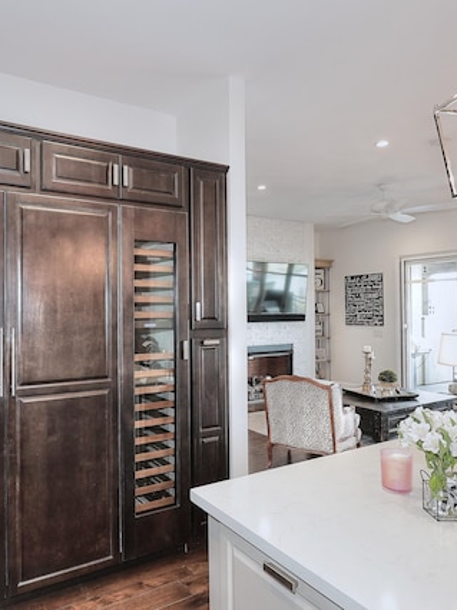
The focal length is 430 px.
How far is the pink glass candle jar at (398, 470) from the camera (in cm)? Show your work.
Edge pixels: (397, 447), (397, 494)
Actual size: about 15.1 cm
Apparent size = 494 - 447 = 47 px
Distance = focal length * actual size / apparent size = 430 * 15.1 / 47 = 138.1 cm
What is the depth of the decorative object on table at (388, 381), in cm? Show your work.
Edge pixels: (387, 369), (387, 396)
Actual size: about 31.6 cm
Apparent size = 396 - 369 = 27 px
Distance = focal length * actual size / apparent size = 430 * 31.6 / 27 = 503.3 cm
